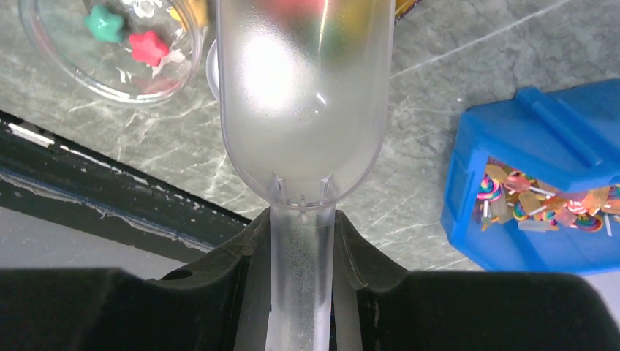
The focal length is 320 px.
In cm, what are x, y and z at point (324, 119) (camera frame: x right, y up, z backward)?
(0.3, 1.8, -10.7)

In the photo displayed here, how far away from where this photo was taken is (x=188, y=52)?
233mm

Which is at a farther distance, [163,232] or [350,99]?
[163,232]

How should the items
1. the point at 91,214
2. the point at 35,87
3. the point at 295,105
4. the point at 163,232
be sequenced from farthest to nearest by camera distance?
the point at 163,232 > the point at 91,214 > the point at 35,87 > the point at 295,105

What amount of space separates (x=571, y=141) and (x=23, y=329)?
28.5cm

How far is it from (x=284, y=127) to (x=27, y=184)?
0.332 meters

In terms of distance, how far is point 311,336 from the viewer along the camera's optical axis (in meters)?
0.125

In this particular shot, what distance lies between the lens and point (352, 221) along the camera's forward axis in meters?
0.396

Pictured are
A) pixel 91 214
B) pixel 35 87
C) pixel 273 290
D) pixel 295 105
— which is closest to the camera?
pixel 295 105

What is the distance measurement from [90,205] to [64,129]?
3.70 inches

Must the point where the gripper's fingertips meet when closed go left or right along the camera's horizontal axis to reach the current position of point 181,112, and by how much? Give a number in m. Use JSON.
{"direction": "left", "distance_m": 0.108}

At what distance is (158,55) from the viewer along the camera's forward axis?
0.717 feet

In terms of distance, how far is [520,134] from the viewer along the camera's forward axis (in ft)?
0.792

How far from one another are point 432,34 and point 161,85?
21.4cm

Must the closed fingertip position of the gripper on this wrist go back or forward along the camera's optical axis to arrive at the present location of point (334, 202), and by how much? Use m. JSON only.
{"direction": "back", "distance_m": 0.028}

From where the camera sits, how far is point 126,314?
36mm

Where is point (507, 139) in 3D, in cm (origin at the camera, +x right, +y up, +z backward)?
(14.4, 2.6, -23.7)

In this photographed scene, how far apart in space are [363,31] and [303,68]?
0.072 ft

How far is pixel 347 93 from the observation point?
0.105 metres

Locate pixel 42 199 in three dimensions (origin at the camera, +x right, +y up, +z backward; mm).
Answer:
(-278, -26, -319)

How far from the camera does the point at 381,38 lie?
0.103 meters

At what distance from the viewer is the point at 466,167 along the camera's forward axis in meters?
0.268

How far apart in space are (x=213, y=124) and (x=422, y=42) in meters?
0.185

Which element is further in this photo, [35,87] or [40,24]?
[35,87]

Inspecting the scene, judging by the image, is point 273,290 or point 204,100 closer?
point 273,290

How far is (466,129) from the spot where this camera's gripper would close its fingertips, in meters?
0.177

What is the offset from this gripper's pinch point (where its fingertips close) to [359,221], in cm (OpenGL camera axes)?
(6.0, -4.1, -24.8)
